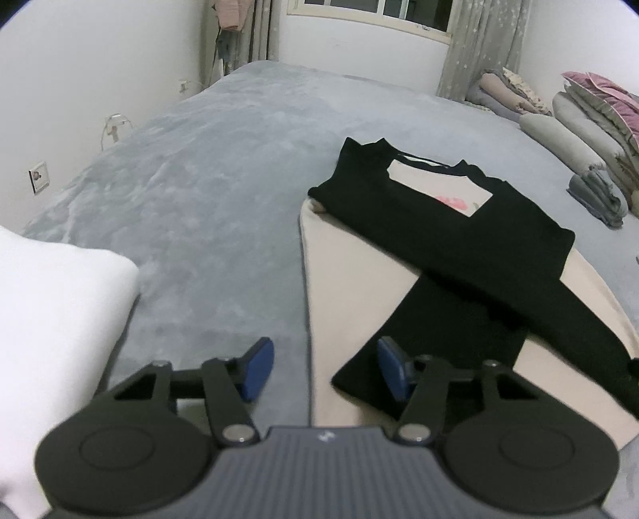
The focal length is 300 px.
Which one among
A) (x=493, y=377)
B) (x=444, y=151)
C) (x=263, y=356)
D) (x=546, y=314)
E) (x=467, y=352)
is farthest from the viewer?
(x=444, y=151)

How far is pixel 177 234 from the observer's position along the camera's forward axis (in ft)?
0.73

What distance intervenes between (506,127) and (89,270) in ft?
4.93

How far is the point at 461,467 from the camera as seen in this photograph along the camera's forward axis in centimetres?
4.3

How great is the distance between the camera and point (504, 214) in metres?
0.34

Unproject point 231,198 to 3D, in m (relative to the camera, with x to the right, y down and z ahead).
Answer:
(-0.094, -0.076, 0.277)

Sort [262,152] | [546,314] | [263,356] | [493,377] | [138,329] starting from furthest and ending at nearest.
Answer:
[262,152], [546,314], [138,329], [263,356], [493,377]

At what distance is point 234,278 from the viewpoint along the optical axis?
0.663 feet

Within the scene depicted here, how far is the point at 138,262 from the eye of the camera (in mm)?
191

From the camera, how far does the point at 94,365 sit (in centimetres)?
10.7

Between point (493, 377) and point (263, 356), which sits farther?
point (263, 356)

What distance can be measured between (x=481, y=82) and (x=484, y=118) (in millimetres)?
1326

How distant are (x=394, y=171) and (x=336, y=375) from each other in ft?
1.01

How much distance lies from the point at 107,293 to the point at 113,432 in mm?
110

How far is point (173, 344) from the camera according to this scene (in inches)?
5.92

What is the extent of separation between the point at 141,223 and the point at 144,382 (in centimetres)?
19.7

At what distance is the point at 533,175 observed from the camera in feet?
1.90

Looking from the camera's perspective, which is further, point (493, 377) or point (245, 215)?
point (245, 215)

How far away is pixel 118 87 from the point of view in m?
0.95

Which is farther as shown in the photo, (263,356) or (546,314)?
(546,314)

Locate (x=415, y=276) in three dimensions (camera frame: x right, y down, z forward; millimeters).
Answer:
(71, 1, 234)

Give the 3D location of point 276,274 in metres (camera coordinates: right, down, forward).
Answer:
(-0.037, -0.001, 0.214)

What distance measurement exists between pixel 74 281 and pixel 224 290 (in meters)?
0.10
